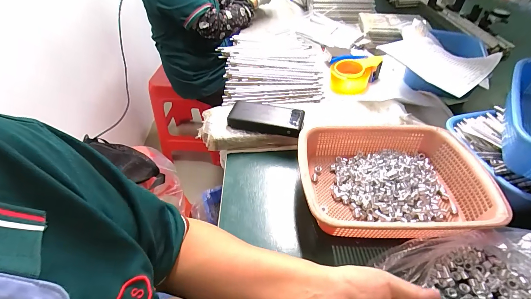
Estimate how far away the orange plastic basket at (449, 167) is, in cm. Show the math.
Opposite edges: (301, 181), (496, 182)
Actual size ≈ 33.6 cm
Apparent size = √((496 - 301)² + (182 - 181)²) = 195 px
Focal length ≈ 260 px
Distance = focal length · actual size / apparent size = 260 · 33.6 / 195 = 44.8 cm
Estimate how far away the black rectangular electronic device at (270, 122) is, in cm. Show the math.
Opposite edges: (229, 113), (302, 125)
Actual size ≈ 15.6 cm
Apparent size = √((302 - 229)² + (125 - 113)²) = 74 px
Distance = focal length · actual size / apparent size = 260 · 15.6 / 74 = 54.8 cm
